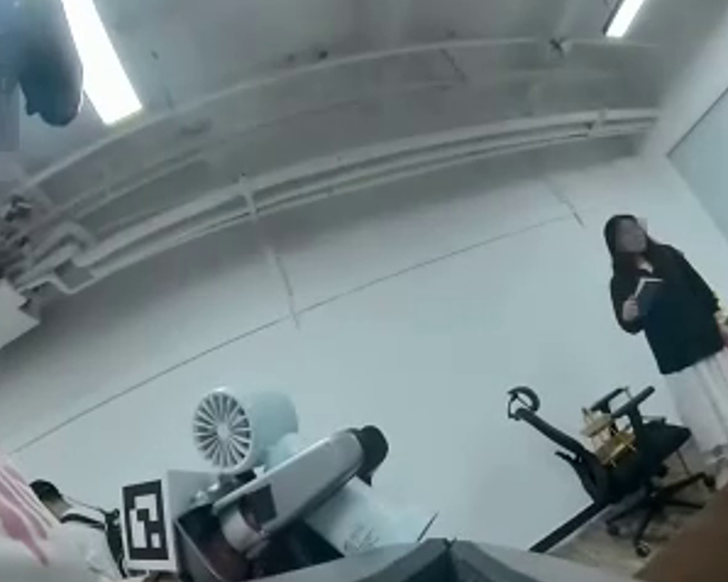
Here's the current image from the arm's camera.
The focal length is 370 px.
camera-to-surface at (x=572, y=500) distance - 6.5 feet
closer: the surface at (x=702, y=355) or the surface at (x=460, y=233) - the surface at (x=702, y=355)
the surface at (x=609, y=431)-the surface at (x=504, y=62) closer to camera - the surface at (x=609, y=431)
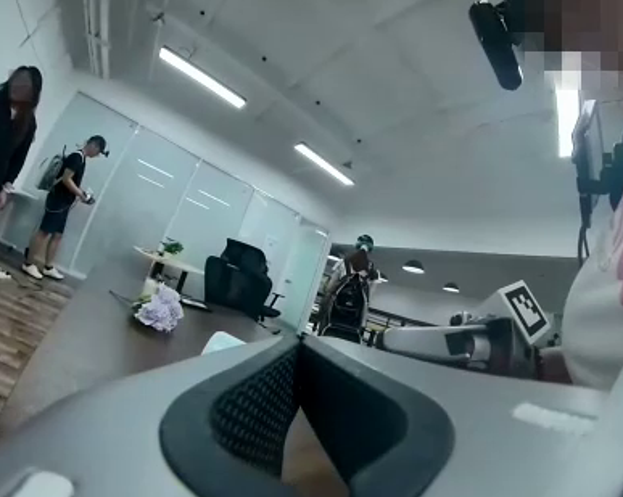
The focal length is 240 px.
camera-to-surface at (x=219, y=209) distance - 13.0 feet
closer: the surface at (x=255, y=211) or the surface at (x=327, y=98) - the surface at (x=327, y=98)
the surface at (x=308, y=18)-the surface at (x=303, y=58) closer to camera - the surface at (x=308, y=18)
